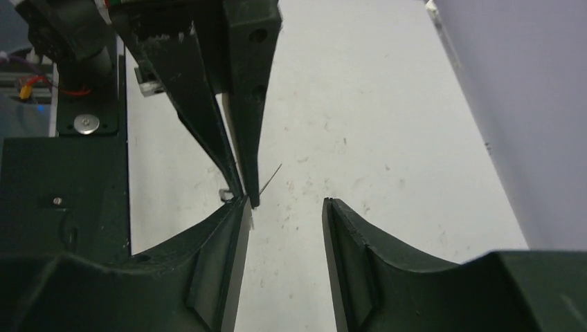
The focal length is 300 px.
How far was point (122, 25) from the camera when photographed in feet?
0.352

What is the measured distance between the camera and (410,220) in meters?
0.522

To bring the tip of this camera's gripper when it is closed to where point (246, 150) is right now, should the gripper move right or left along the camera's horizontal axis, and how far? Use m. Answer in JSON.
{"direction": "left", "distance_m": 0.022}

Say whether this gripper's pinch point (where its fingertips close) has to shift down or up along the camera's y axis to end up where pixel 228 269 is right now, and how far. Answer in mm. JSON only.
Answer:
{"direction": "down", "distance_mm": 19}

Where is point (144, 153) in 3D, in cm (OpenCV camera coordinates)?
(-20.5, -1.7, 41.7)

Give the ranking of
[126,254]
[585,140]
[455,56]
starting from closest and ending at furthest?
1. [126,254]
2. [585,140]
3. [455,56]

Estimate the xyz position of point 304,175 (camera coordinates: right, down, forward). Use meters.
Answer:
(0.021, 0.016, 0.487)

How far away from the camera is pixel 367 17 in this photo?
690 millimetres

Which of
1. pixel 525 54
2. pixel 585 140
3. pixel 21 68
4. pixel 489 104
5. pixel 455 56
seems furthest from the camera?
pixel 455 56

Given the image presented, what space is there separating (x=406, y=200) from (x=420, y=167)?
0.273ft

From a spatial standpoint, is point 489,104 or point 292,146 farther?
point 489,104

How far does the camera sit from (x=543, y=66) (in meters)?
0.586

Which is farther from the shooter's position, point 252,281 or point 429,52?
point 429,52

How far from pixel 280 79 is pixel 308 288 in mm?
352

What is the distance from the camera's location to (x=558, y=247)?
0.587 meters

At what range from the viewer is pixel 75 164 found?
1.248 ft

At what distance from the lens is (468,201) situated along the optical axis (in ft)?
1.923

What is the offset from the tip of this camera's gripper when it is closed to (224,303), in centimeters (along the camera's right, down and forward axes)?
(-2.0, 2.9, -4.8)

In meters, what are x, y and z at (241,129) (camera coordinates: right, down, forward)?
(-0.026, -0.019, 0.156)

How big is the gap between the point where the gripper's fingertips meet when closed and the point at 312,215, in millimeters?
324

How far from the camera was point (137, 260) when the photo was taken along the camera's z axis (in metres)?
0.071

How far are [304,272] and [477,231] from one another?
0.360m

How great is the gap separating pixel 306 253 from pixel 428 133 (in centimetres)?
37.1

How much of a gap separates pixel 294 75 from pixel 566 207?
1.901 ft

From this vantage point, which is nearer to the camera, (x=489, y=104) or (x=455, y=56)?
(x=489, y=104)

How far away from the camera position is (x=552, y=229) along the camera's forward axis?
1.953ft

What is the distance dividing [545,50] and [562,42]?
2.7 centimetres
